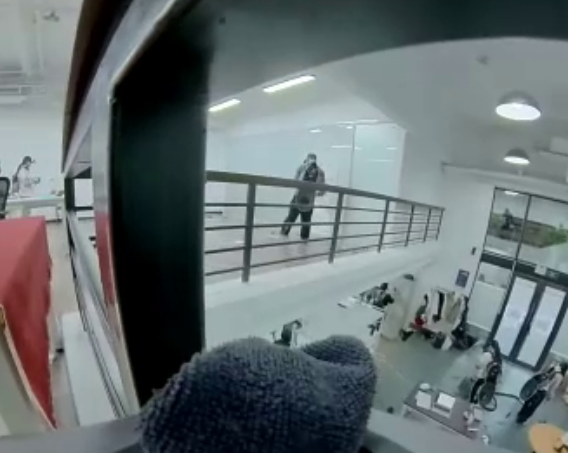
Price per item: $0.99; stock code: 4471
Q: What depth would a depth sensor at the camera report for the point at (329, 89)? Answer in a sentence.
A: Its depth is about 4.73 metres.
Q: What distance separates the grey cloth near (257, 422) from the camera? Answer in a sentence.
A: I'd say 0.09 metres.
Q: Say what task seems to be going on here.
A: A dark frame or glass surface seems to be being wiped with a cloth.
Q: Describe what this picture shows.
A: A wide-angle view from an upper level looks past a dark frame and a bunched dark cloth toward a person standing behind a railing, with a bright white room with desks, a clothes rack and glass doors below.
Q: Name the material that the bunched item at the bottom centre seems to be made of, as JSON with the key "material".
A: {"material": "terry cloth"}
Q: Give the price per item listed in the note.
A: $0.99 per item
